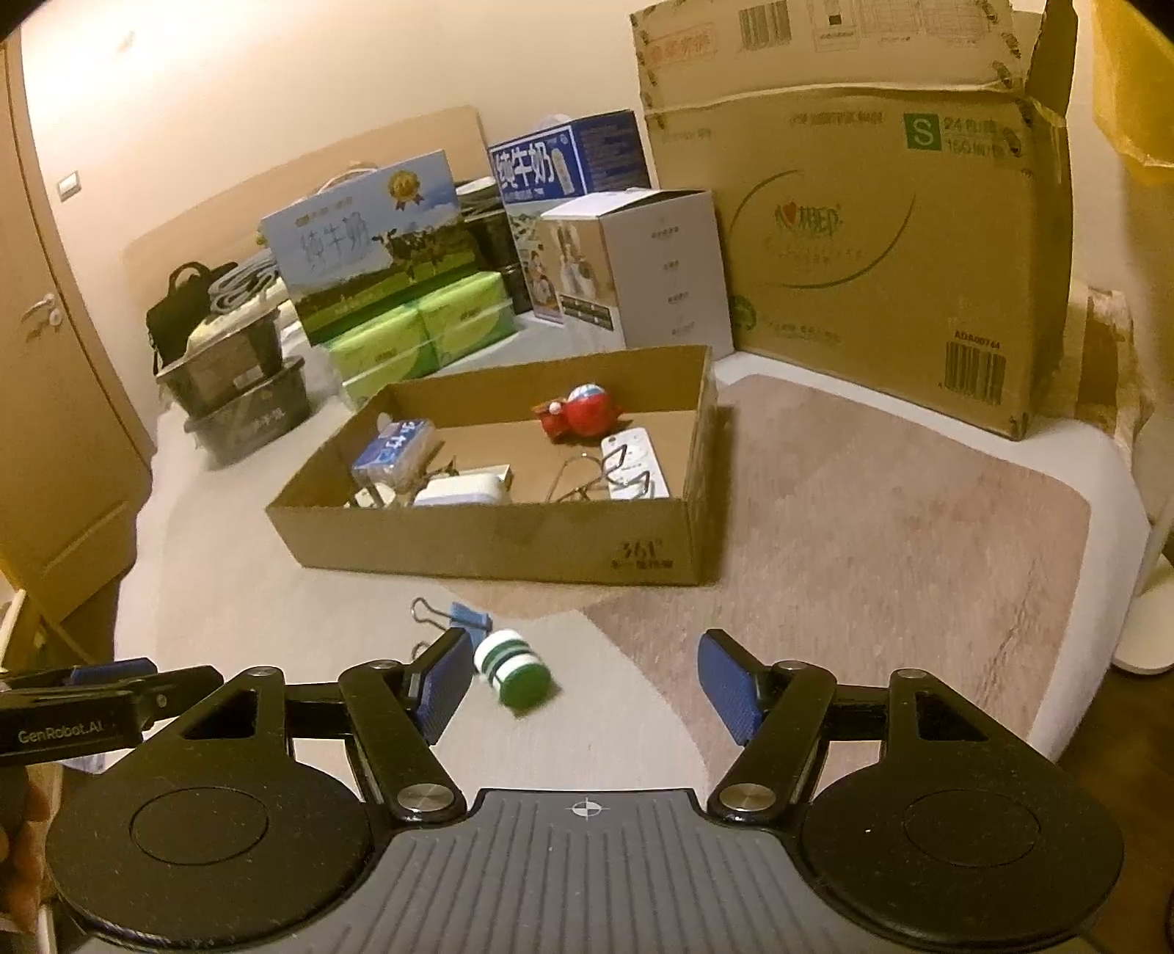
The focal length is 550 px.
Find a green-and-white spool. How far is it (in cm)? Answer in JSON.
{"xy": [507, 664], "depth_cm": 27.2}
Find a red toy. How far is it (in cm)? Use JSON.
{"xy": [588, 412], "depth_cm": 45.1}
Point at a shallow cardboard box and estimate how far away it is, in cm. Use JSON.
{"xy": [596, 541], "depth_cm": 31.7}
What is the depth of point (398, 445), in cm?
49.1
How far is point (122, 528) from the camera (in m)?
1.44
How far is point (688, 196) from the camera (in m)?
0.46
